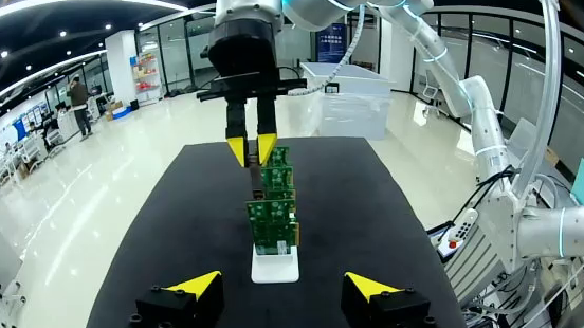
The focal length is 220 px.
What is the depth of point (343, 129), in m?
2.419
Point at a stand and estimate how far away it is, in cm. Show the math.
Position in the image: (275, 267)
Edges: (252, 263), (297, 263)
Span in the image = 297 - 252 = 45 px
True span: about 7.9 cm
Depth = focal length * true span / span in the image = 220 * 7.9 / 45 = 38.6 cm
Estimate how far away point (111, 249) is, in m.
1.307
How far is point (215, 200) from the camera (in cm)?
52.3
